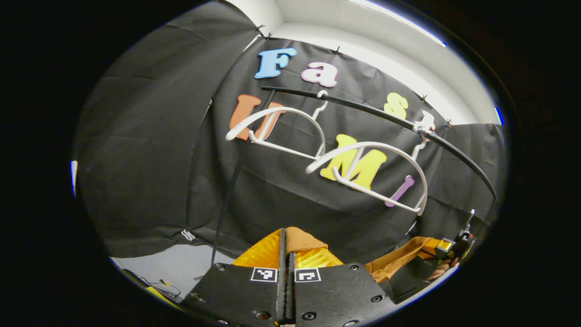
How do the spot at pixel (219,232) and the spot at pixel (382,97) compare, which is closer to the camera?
the spot at pixel (219,232)

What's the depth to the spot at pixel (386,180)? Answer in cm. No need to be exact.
68 centimeters

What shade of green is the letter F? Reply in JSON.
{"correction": "The letter F is not green", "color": "blue"}

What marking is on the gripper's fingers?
Each finger has a black-and-white square marker on it.

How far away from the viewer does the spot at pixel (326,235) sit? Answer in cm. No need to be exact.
71 centimeters

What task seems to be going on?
The gripper seems to be handling clothes hangers on a rack, perhaps to hang up a garment.

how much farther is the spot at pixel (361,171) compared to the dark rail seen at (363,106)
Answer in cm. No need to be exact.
45 centimeters

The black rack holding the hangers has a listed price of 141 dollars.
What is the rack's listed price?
The rack's listed price is 141 dollars.

